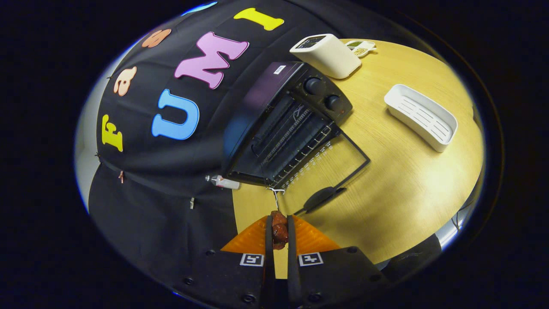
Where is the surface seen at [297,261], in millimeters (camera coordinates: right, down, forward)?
(11, 68, 61)

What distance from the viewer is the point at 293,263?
0.060 metres

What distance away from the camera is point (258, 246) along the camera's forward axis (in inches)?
3.22

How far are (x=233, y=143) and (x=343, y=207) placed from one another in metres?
0.289

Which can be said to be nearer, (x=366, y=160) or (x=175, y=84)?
(x=366, y=160)

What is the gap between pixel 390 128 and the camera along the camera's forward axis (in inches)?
8.23

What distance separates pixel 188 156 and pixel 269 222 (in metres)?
0.891

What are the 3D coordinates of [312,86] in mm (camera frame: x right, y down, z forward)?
(56, -144, 202)

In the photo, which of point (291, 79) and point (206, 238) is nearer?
point (291, 79)

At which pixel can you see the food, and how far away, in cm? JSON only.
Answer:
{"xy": [279, 231], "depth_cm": 11.0}

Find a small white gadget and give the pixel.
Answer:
(361,47)

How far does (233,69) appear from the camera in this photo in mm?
552

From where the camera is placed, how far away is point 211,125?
2.399 feet

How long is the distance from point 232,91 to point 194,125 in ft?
1.017

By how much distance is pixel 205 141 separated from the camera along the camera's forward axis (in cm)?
77.7

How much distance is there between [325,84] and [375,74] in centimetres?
21.0

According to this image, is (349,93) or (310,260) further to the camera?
(349,93)

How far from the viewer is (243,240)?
87 millimetres

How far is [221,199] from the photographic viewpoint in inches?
38.24
